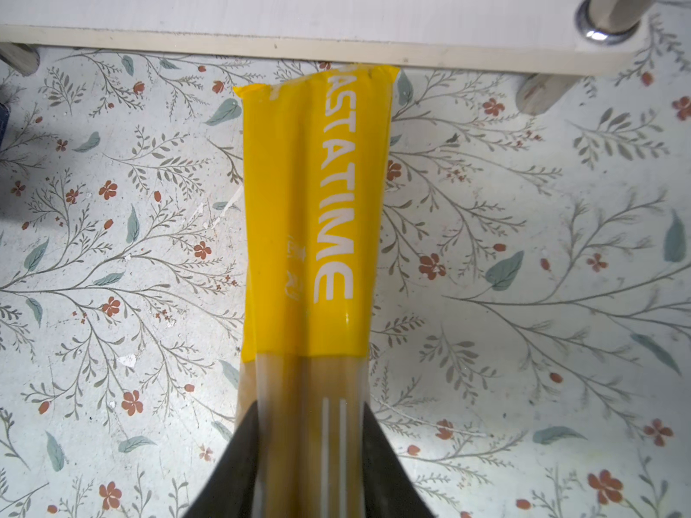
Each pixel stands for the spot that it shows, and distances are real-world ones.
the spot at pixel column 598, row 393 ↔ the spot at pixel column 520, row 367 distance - 48 mm
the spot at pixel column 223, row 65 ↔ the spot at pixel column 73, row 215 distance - 183 mm
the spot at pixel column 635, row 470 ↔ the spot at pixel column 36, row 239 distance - 477 mm
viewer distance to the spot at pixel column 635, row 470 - 207 mm
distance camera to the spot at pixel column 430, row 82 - 243 mm
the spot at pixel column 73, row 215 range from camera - 230 mm
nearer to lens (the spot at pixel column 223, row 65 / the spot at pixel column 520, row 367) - The spot at pixel column 520, row 367
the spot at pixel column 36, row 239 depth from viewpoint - 228 mm
